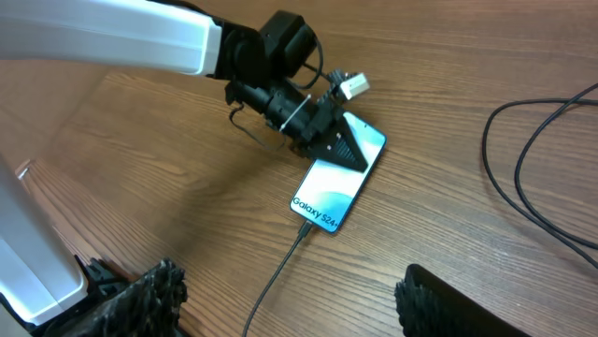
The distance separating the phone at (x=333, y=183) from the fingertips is 0.323 metres.
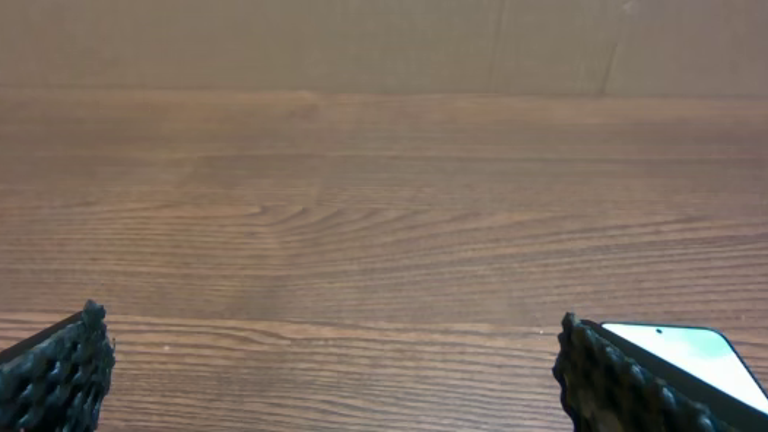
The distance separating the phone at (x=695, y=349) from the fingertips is 0.284 metres.
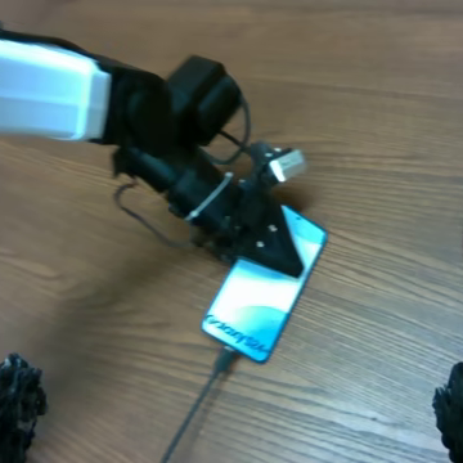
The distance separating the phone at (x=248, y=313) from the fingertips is 0.344 metres.
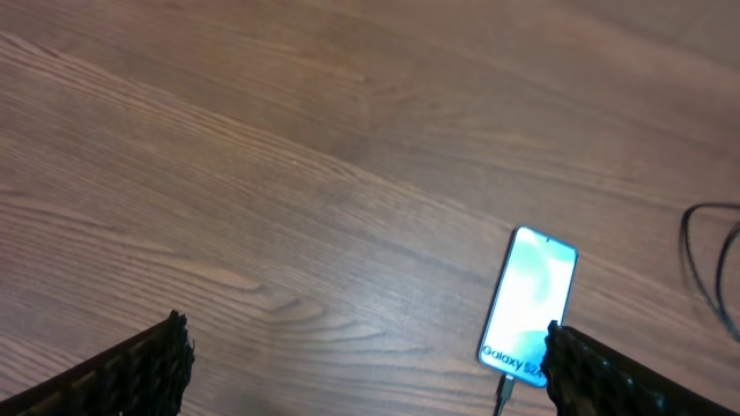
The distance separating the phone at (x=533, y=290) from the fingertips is 0.362 metres.
